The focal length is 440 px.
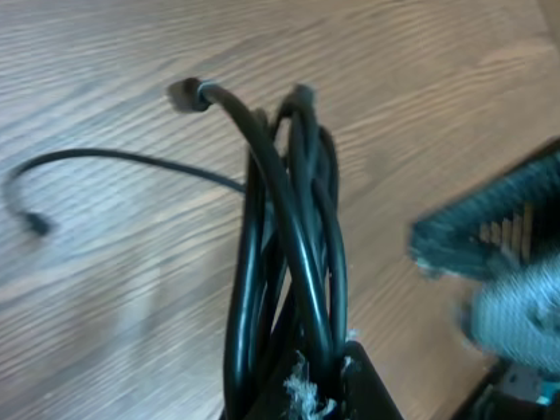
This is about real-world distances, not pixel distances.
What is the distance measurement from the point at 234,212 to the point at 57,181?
14.4cm

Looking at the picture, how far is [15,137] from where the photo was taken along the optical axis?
0.348m

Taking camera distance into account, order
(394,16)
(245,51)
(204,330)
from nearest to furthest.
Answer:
(204,330) → (245,51) → (394,16)

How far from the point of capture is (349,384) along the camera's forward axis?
7.0 centimetres

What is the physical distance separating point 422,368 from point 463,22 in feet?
1.640

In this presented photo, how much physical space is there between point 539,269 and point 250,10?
433 mm

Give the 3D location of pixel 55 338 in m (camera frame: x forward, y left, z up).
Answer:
(0.340, 0.162, -0.094)

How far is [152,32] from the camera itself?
408 millimetres

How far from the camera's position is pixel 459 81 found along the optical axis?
1.964 feet

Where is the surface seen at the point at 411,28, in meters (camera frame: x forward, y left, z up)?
(0.569, -0.178, 0.245)

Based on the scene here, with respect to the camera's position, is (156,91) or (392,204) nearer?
(156,91)

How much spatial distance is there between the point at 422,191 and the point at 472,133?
5.64 inches

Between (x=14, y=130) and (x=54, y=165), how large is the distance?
0.036 m

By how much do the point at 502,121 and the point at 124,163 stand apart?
54.3cm

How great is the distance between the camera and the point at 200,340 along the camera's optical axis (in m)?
0.385

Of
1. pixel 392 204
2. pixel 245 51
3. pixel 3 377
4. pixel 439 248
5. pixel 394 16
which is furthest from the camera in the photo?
pixel 394 16

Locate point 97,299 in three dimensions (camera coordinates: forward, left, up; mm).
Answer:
(356, 139, -69)

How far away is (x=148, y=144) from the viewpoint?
1.282ft

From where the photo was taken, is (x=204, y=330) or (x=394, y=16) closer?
(x=204, y=330)

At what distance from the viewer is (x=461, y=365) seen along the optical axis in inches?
20.38

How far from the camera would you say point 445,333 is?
51.3cm

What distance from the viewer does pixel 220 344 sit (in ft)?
1.287

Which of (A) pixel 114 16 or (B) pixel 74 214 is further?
(A) pixel 114 16
